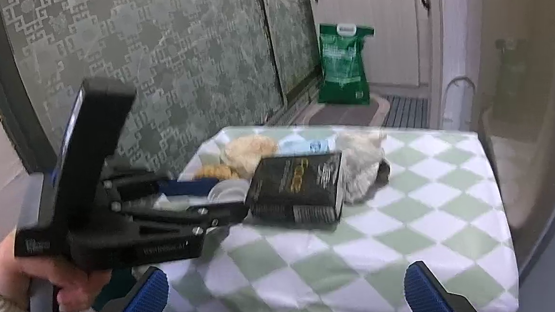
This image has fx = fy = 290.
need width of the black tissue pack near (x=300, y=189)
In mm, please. Roughly 75 millimetres.
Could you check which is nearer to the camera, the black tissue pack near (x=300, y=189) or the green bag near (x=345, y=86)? I'd say the black tissue pack.
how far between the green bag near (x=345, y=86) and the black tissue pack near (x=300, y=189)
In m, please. Approximately 1.288 metres.
